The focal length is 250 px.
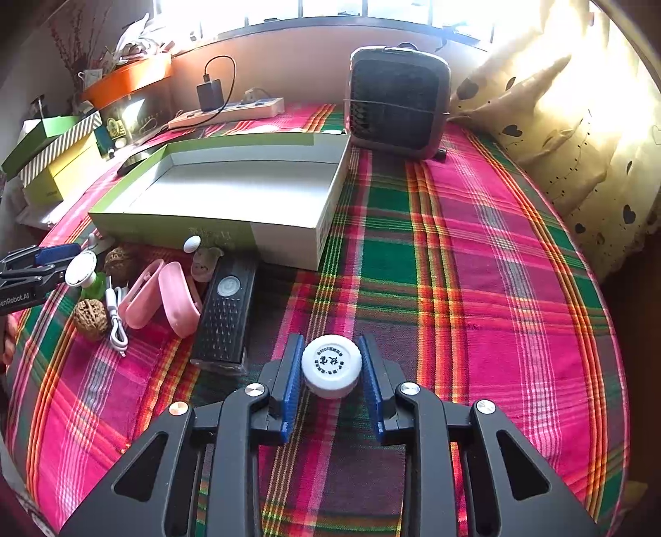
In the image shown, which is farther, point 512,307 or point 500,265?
point 500,265

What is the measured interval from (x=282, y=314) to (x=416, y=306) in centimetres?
7.8

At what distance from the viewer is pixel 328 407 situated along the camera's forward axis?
10.9 cm

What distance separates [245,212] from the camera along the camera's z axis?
0.649 ft

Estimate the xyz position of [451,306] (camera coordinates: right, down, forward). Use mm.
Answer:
(75, 18, 143)

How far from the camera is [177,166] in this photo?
10.72 inches

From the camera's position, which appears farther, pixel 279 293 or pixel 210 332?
pixel 279 293

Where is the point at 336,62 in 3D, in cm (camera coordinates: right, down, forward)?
(1.6, -46.3, 40.4)

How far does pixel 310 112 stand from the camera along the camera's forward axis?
0.41m

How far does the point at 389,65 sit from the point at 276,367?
0.925ft

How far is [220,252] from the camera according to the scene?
0.15 meters

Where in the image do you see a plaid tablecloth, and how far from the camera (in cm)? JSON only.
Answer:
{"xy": [475, 256], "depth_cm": 17.0}

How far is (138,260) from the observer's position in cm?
16.9

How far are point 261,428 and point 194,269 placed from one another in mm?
117

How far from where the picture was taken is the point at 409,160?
26.2 centimetres

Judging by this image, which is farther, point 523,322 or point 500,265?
point 500,265

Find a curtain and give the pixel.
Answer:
[537, 136]

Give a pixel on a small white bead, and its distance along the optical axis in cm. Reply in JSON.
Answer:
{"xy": [191, 244], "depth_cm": 13.1}

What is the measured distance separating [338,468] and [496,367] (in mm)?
102

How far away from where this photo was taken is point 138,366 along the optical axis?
0.12 metres

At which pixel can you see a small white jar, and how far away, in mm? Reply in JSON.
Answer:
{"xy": [331, 366], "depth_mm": 104}
